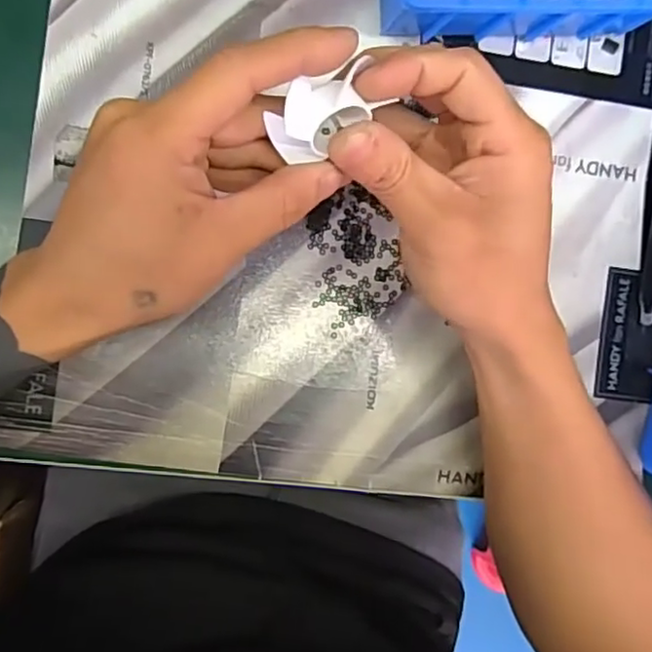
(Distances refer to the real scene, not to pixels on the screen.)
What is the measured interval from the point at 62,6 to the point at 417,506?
0.43 meters

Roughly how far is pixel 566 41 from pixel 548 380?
0.19m

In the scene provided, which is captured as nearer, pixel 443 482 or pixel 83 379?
pixel 83 379

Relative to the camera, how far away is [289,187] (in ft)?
0.75

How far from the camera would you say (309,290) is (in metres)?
0.33

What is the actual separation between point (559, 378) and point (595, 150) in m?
0.15

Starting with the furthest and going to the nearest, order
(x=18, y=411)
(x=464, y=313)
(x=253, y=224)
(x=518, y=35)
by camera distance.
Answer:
1. (x=518, y=35)
2. (x=18, y=411)
3. (x=464, y=313)
4. (x=253, y=224)

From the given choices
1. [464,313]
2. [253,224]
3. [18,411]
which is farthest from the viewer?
[18,411]

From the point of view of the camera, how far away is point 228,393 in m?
0.32

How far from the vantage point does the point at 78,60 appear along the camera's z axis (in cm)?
29.5

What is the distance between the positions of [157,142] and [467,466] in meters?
0.25

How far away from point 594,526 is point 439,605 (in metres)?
0.24

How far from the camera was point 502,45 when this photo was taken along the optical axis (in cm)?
34.2

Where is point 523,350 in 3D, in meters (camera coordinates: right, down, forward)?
(0.079, 0.009, 0.268)

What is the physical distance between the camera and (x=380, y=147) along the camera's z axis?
0.744 ft

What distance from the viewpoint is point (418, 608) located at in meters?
0.49

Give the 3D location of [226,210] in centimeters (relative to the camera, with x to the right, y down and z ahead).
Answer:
(-3.6, -4.1, 21.8)

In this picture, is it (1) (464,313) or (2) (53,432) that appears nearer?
(1) (464,313)

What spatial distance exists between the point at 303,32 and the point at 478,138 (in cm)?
7.8

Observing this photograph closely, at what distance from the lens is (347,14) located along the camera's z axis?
1.058ft

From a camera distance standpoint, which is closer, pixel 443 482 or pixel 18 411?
pixel 18 411

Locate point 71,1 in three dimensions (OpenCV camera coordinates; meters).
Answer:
(-0.127, -0.161, 0.295)

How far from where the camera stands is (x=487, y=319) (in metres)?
0.26
